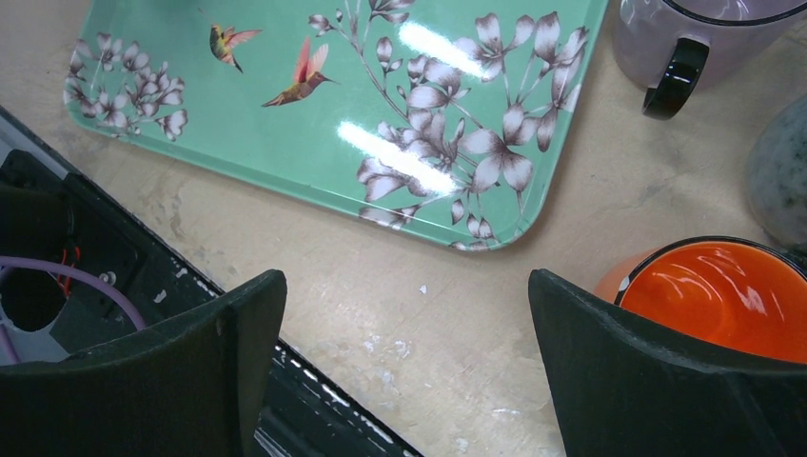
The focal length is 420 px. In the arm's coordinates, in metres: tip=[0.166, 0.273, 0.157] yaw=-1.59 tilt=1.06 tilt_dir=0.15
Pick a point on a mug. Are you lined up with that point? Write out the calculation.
Mug: at (684, 40)
Where the gripper would land if lowered straight down: (467, 284)
Offset right in the picture: about 0.120 m
Offset up in the picture: about 0.116 m
Picture right, in the arm's axes = (cos(yaw), sin(yaw)) = (cos(-1.59), sin(-1.59)) = (-0.019, -1.000)
Picture up, in the arm's axes = (-sin(yaw), cos(yaw)) = (1.000, -0.019)
Move = offset right * picture right + offset up * picture up = 0.120 * (-0.019, -1.000) + 0.116 * (1.000, -0.019) = (0.114, -0.122) m
New position = tip + move = (0.166, 0.273) + (0.114, -0.122) = (0.280, 0.151) m
Distance to move = sqrt(0.114^2 + (-0.122)^2) = 0.167 m
Lined up (within 0.02 m)? 0.167 >= 0.02, so no
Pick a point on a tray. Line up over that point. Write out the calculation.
Tray: at (382, 107)
Where the gripper would land if lowered straight down: (467, 284)
Offset right in the picture: about -0.062 m
Offset up in the picture: about 0.135 m
Picture right, in the arm's axes = (cos(yaw), sin(yaw)) = (cos(-1.59), sin(-1.59)) = (-0.019, -1.000)
Picture up, in the arm's axes = (-sin(yaw), cos(yaw)) = (1.000, -0.019)
Move = offset right * picture right + offset up * picture up = -0.062 * (-0.019, -1.000) + 0.135 * (1.000, -0.019) = (0.136, 0.059) m
New position = tip + move = (0.166, 0.273) + (0.136, 0.059) = (0.302, 0.332) m
Distance to move = sqrt(0.136^2 + 0.059^2) = 0.148 m
Lined up before the move (within 0.02 m)? 0.148 >= 0.02, so no
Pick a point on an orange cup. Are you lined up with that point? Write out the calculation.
Orange cup: at (713, 286)
Where the gripper would land if lowered straight down: (467, 284)
Offset right in the picture: about 0.149 m
Offset up in the picture: about -0.001 m
Picture right, in the arm's axes = (cos(yaw), sin(yaw)) = (cos(-1.59), sin(-1.59)) = (-0.019, -1.000)
Picture up, in the arm's axes = (-sin(yaw), cos(yaw)) = (1.000, -0.019)
Move = offset right * picture right + offset up * picture up = 0.149 * (-0.019, -1.000) + (-0.001) * (1.000, -0.019) = (-0.004, -0.149) m
New position = tip + move = (0.166, 0.273) + (-0.004, -0.149) = (0.162, 0.124) m
Distance to move = sqrt((-0.004)^2 + (-0.149)^2) = 0.149 m
Lined up (within 0.02 m)? 0.149 >= 0.02, so no
